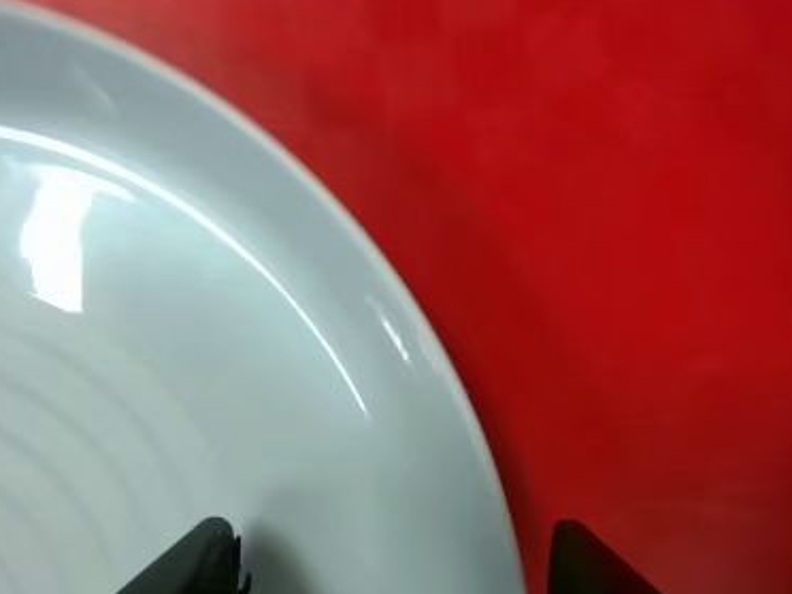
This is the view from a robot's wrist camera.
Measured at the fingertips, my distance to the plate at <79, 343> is six centimetres.
